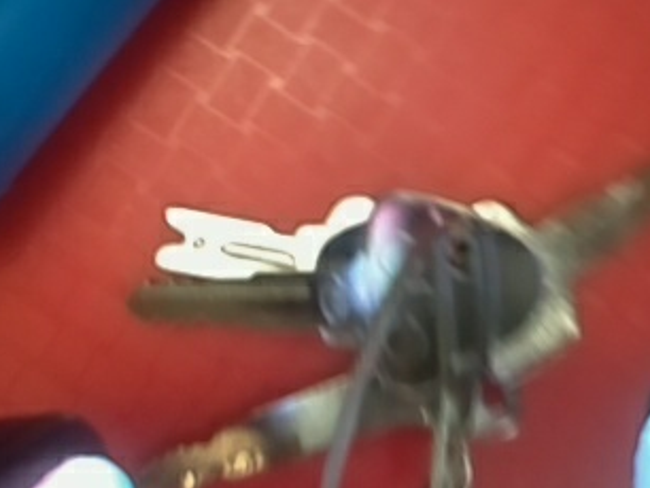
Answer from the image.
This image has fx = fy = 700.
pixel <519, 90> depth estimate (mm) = 112
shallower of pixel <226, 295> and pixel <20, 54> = pixel <20, 54>
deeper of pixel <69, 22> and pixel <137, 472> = pixel <137, 472>
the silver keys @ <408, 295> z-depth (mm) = 98
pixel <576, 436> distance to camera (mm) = 116
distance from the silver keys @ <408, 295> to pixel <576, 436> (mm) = 44
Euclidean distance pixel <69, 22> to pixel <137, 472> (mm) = 70
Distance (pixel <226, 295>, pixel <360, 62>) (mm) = 43
